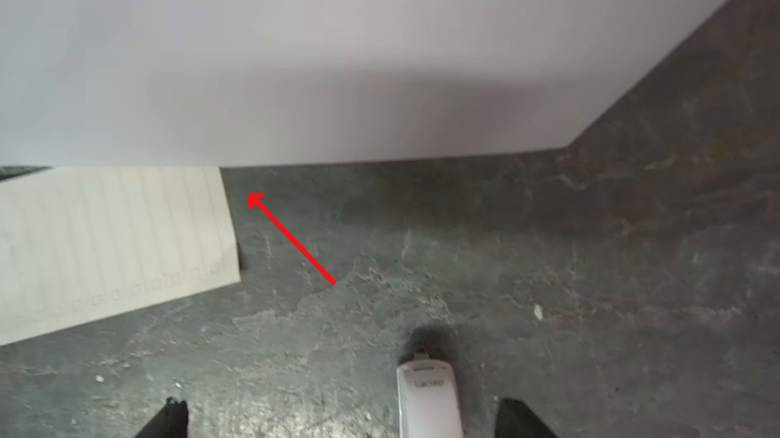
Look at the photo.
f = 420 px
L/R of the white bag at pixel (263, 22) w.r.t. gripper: left
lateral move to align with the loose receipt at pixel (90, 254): left: 11.8 cm
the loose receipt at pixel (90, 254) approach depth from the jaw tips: 10.2 cm
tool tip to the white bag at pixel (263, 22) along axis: 4.3 cm
